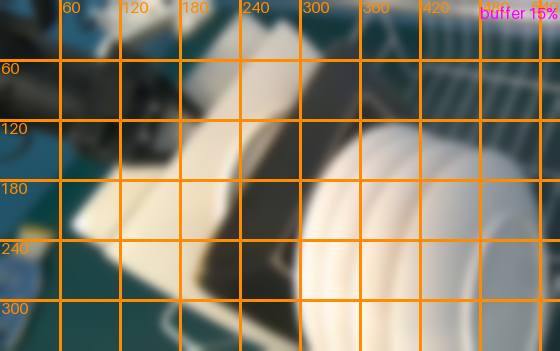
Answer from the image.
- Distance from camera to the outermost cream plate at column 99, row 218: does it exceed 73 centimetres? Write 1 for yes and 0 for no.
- 0
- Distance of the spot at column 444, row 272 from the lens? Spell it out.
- twenty-two centimetres
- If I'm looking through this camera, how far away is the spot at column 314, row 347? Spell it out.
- twenty-seven centimetres
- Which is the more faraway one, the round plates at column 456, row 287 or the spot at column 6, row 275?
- the spot at column 6, row 275
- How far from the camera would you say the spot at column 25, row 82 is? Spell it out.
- twenty-nine centimetres
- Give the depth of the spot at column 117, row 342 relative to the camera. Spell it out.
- fifty-four centimetres
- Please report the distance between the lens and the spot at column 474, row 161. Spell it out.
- twenty-five centimetres
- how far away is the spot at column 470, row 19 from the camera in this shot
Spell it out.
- forty-nine centimetres
